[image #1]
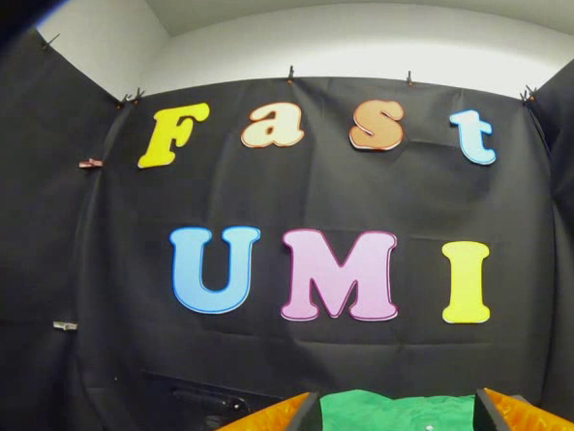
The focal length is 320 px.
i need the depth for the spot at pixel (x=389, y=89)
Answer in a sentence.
The camera is 116.7 cm from the spot at pixel (x=389, y=89).
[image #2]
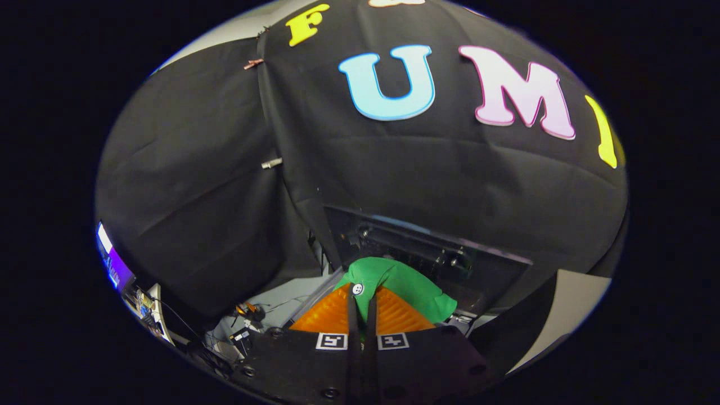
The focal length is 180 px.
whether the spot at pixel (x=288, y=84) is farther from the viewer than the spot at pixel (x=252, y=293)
no
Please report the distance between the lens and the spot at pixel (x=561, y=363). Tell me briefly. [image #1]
Maybe 58.5 cm.
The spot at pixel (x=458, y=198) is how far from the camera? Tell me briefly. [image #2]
Around 55.9 cm.
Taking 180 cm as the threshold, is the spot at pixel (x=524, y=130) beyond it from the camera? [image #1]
no
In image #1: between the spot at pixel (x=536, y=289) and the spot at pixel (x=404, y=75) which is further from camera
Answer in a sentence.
The spot at pixel (x=404, y=75) is deeper.
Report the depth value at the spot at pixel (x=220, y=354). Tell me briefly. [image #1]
89.4 cm, roughly.
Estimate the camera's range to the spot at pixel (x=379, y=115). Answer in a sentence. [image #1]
The depth is 111.7 cm.
